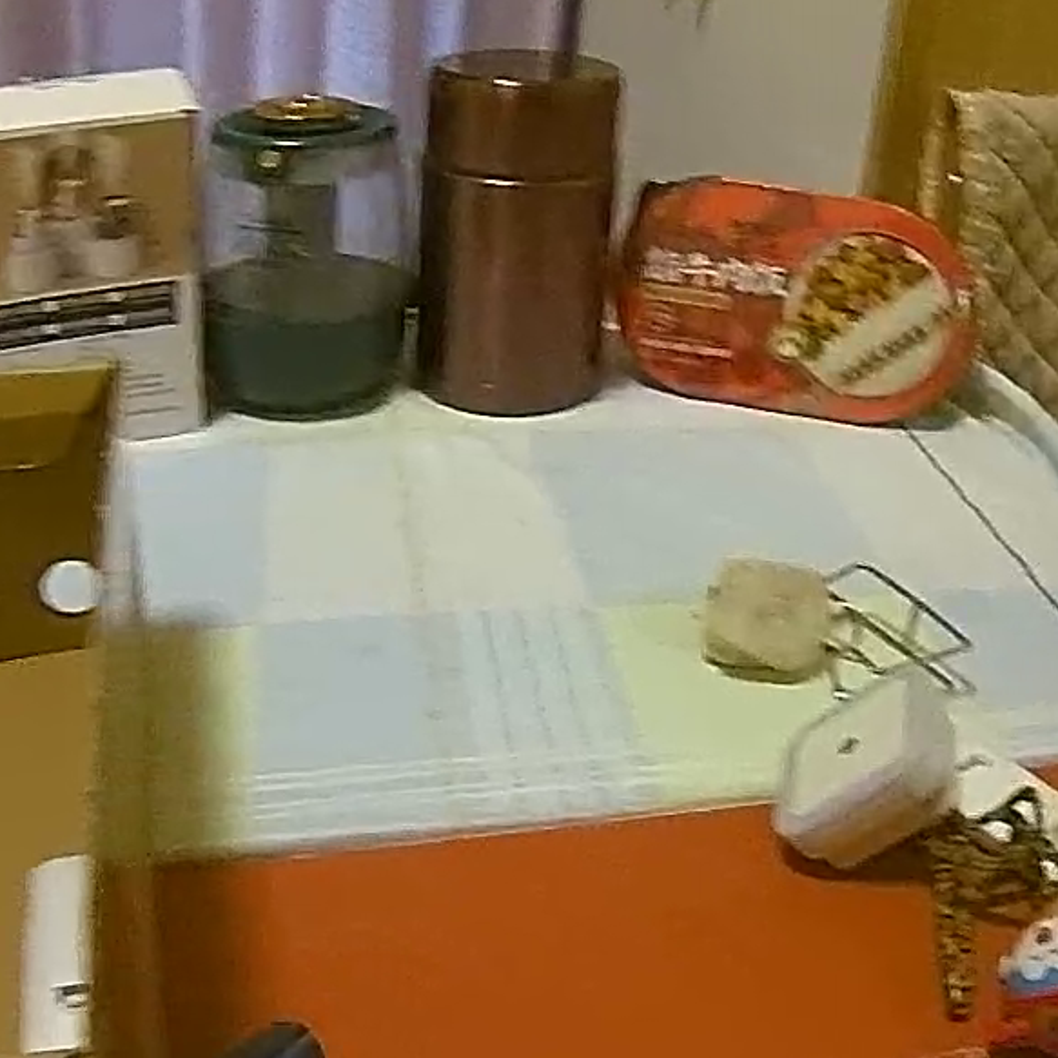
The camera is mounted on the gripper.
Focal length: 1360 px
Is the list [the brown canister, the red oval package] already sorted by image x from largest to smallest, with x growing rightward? no
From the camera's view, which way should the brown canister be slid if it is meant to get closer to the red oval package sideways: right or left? right
